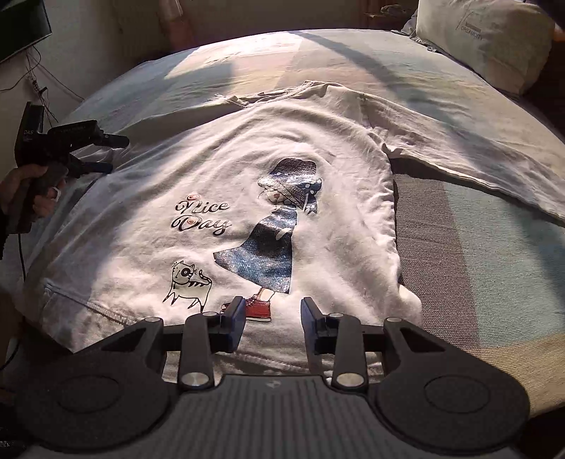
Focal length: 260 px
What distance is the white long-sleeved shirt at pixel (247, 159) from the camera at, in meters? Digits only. 0.31
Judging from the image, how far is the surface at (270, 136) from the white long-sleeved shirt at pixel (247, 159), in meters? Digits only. 0.06
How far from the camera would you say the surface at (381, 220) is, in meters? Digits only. 0.22
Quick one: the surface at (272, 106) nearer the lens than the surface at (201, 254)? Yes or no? no
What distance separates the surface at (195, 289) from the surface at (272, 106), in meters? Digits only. 0.33
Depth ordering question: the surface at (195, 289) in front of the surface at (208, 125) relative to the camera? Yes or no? yes
